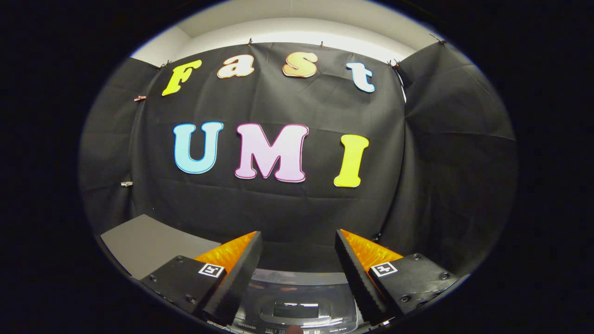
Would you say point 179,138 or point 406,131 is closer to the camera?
point 179,138

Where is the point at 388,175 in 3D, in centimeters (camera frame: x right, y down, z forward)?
(53.1, 1.6, 80.7)

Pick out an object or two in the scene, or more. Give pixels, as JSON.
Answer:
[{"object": "washing machine", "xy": [297, 305]}]

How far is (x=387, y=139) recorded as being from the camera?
78.7 centimetres

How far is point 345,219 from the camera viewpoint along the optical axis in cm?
82.3

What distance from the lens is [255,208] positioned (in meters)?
0.766

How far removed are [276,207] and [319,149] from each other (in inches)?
16.14

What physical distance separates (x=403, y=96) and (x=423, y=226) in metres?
0.988

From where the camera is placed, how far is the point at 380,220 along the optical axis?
0.849m

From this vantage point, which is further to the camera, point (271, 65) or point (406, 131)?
point (406, 131)

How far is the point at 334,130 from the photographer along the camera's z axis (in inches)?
29.42

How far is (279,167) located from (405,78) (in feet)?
3.835

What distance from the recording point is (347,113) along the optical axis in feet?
2.431

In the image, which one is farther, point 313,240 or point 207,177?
point 313,240

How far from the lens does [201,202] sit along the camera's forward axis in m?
0.723

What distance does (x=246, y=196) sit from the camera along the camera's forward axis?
2.467 feet

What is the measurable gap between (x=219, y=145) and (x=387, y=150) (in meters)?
0.934

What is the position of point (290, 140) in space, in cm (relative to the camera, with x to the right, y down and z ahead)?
(-4.7, -18.6, 73.2)
